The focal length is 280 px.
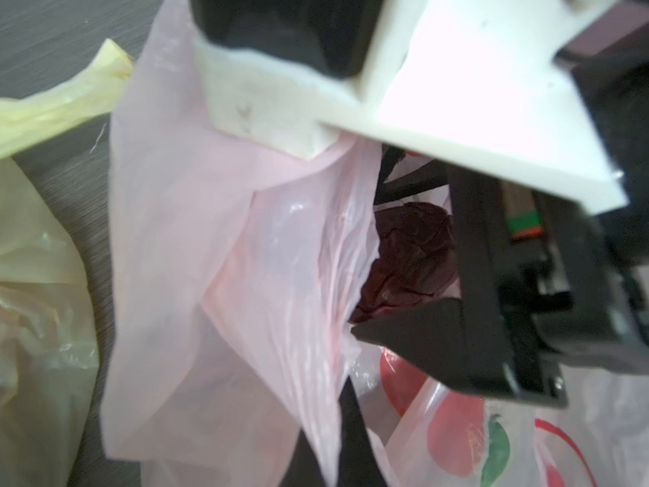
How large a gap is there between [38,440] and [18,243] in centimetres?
9.0

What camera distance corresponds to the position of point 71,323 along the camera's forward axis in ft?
0.503

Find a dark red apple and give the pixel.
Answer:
(412,254)

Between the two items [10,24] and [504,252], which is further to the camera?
[10,24]

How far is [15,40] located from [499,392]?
34.8 centimetres

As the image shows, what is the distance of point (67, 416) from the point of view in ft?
0.489

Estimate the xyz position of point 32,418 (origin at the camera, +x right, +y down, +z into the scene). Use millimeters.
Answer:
(-143, 80, 137)

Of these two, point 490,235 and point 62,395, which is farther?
point 62,395

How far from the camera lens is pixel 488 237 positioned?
65 millimetres

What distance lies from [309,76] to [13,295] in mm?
174

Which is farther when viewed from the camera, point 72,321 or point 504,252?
point 72,321

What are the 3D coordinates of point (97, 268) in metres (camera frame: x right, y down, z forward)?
(-0.139, 0.014, 0.170)

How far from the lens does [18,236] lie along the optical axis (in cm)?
13.5

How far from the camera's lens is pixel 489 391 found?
0.201 feet

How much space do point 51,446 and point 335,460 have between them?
0.554 feet

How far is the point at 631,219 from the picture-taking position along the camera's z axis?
0.057m

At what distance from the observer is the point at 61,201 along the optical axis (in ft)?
0.583

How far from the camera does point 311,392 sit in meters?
0.075
